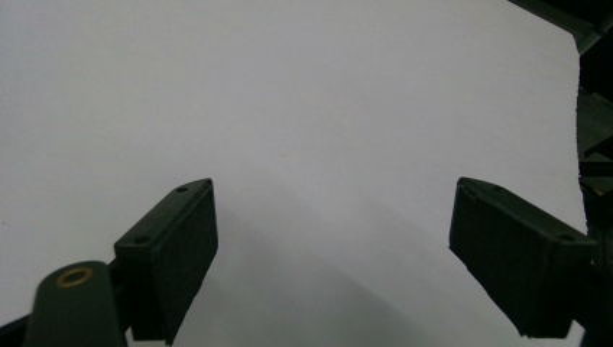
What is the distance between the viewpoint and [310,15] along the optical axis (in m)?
0.239

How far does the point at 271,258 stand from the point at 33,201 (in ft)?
0.290

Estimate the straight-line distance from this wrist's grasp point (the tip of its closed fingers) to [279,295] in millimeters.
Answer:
44

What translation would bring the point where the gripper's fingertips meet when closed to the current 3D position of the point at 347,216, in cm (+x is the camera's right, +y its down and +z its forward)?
(1.0, 1.3, 3.3)

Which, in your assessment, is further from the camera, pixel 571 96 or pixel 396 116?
pixel 571 96

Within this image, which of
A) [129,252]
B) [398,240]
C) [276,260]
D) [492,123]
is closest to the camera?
[129,252]

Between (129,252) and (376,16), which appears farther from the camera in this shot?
(376,16)

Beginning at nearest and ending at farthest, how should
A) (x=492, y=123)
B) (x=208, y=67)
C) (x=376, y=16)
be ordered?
1. (x=208, y=67)
2. (x=492, y=123)
3. (x=376, y=16)

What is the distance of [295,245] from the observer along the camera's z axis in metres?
0.130

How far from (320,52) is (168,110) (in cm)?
11.1

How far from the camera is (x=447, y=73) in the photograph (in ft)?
0.802

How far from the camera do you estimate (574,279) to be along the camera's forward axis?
0.063m

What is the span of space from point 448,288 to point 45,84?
0.668 ft

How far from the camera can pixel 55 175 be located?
0.120 meters

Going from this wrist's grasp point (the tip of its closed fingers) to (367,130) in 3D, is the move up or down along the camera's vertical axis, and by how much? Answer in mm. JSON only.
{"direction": "up", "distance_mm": 31}

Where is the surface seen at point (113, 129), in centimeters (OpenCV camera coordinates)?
(-8.5, -1.9, 13.8)

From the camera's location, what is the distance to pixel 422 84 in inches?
8.87

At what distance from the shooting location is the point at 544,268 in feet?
0.210

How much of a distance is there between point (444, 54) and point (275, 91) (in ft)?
0.539

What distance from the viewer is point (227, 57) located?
186 millimetres

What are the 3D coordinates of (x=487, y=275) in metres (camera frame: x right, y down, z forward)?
(0.047, 0.026, 0.080)

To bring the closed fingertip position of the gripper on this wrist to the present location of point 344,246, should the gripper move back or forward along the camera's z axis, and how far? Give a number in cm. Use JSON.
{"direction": "forward", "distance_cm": 2.4}

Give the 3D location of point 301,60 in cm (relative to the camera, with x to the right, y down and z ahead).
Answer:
(-0.3, -7.3, 20.4)

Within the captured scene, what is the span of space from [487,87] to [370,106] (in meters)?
0.121

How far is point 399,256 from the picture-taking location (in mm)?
140

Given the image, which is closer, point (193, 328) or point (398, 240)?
point (193, 328)

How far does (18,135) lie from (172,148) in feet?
0.190
